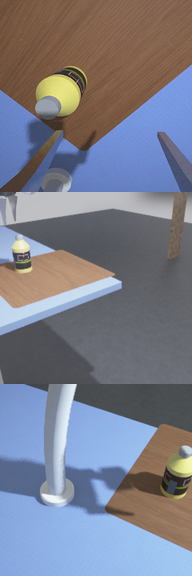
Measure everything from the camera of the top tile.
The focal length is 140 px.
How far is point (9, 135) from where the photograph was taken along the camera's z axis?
0.391 metres

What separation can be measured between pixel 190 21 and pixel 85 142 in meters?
0.370

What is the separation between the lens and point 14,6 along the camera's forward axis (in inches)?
11.05

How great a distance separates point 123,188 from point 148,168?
4.54 inches

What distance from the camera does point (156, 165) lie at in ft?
1.312

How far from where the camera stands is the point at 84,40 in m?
0.292

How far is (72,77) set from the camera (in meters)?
0.240

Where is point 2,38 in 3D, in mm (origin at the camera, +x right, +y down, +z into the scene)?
(-189, -117, 304)

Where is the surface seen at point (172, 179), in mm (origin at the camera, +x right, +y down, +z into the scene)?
(238, 259, 416)

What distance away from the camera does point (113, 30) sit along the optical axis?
11.04 inches

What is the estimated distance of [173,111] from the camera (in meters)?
0.335

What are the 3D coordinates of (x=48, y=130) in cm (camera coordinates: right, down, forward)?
(-12.4, 9.1, 37.9)

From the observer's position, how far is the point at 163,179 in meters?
0.419

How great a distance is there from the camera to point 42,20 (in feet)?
0.935

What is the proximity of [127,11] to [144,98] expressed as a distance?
188 mm

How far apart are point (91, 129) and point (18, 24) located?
0.912 ft
